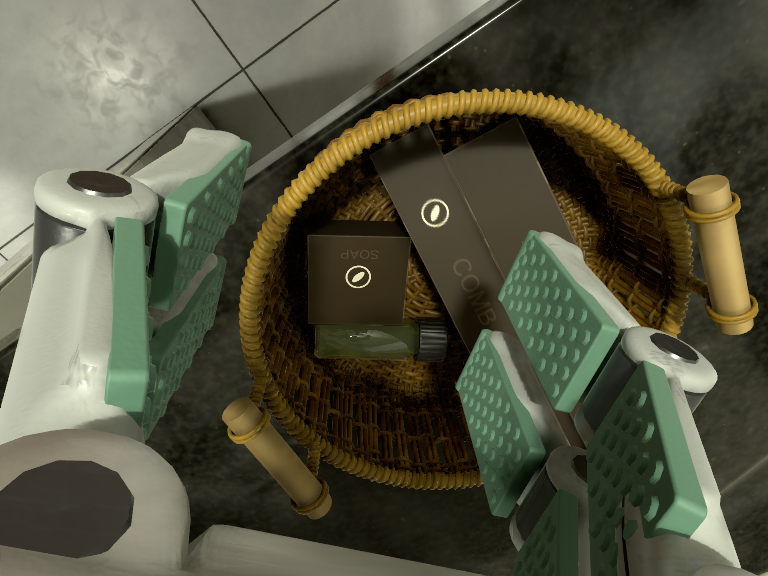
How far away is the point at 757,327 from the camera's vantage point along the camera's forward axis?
34.9cm

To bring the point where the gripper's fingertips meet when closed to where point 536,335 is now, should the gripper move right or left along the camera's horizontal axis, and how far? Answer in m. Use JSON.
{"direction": "right", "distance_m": 0.037}

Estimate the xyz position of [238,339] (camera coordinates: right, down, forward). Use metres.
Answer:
(-0.083, 0.029, 0.315)

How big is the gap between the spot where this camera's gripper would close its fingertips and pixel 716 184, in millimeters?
139

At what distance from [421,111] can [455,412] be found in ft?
0.627

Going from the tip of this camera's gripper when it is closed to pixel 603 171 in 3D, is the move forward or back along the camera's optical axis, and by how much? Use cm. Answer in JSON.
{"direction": "forward", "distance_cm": 13.2}

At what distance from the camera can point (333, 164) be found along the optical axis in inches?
7.96

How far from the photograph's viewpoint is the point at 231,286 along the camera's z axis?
0.979 ft

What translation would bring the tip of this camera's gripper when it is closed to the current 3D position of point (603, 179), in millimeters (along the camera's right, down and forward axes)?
(110, -56, 137)

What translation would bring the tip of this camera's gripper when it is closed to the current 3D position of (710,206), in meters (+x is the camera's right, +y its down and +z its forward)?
(0.117, -0.032, 0.061)

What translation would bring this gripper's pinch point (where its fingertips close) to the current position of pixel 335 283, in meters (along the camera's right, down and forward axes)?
(-0.020, -0.006, 0.145)

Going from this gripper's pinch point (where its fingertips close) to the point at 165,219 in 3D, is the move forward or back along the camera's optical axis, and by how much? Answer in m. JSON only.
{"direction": "back", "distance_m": 0.043}

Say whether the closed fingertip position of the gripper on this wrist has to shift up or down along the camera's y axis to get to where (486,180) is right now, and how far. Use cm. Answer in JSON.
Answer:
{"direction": "up", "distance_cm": 5.1}

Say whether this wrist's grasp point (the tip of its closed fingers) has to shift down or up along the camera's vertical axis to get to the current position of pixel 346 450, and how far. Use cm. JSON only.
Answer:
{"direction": "down", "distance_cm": 7.9}

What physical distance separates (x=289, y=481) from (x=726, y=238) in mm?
192

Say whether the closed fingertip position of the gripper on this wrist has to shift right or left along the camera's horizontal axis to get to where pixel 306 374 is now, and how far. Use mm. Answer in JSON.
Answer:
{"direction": "left", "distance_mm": 37}

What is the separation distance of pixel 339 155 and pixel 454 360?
171 mm

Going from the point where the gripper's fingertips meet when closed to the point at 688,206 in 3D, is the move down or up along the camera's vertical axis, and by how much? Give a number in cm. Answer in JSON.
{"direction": "up", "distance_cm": 3.3}

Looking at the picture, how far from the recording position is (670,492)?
6.1cm

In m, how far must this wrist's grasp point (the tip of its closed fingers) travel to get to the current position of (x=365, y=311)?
0.155
